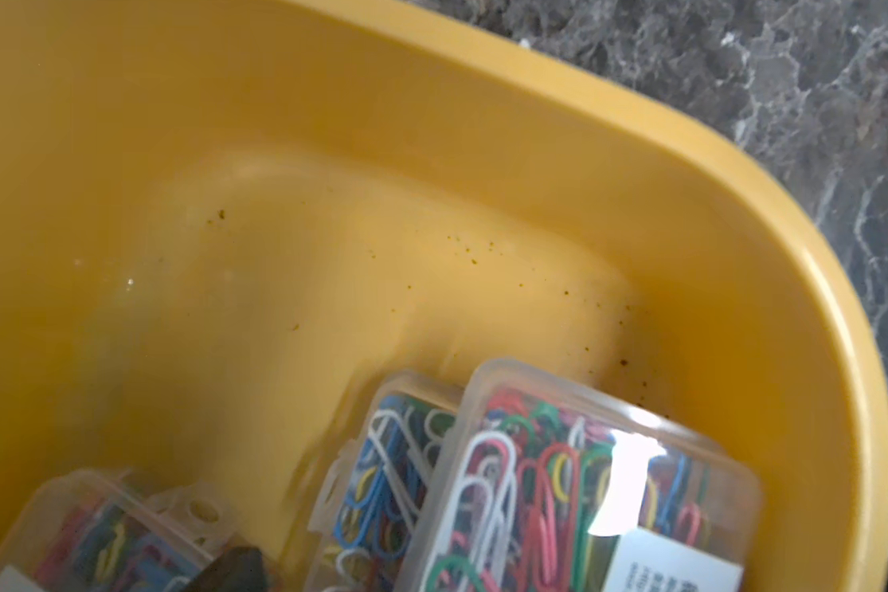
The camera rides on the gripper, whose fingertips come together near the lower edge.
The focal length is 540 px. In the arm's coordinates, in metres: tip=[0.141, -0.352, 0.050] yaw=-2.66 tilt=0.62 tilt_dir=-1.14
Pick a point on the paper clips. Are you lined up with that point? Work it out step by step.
Paper clips: at (561, 524)
Going straight down, the gripper lands at: (524, 576)
Gap right in the picture ~ 0.006 m
Gap up in the picture ~ 0.012 m
Picture right, in the arm's axes = (cos(yaw), sin(yaw)) = (cos(-2.66), sin(-2.66)) = (-0.886, -0.463)
Picture up, in the arm's axes = (-sin(yaw), cos(yaw)) = (0.463, -0.886)
Move = gap right * picture right + gap up * picture up = 0.006 * (-0.886, -0.463) + 0.012 * (0.463, -0.886) = (0.000, -0.013) m
Goal = tip + move = (0.141, -0.352) + (0.000, -0.013) = (0.141, -0.365) m
Distance to move = sqrt(0.000**2 + (-0.013)**2) = 0.013 m
Lined up (within 0.02 m)? 0.013 < 0.02, so yes
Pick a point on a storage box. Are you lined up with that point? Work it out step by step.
Storage box: at (346, 5)
Going straight down, the gripper lands at: (524, 576)
Gap right in the picture ~ -0.026 m
Gap up in the picture ~ 0.084 m
Picture right, in the arm's axes = (cos(yaw), sin(yaw)) = (cos(-2.66), sin(-2.66)) = (-0.886, -0.463)
Picture up, in the arm's axes = (-sin(yaw), cos(yaw)) = (0.463, -0.886)
Move = gap right * picture right + gap up * picture up = -0.026 * (-0.886, -0.463) + 0.084 * (0.463, -0.886) = (0.062, -0.062) m
Goal = tip + move = (0.141, -0.352) + (0.062, -0.062) = (0.203, -0.414) m
Distance to move = sqrt(0.062**2 + (-0.062)**2) = 0.088 m
Lined up (within 0.02 m)? 0.088 >= 0.02, so no
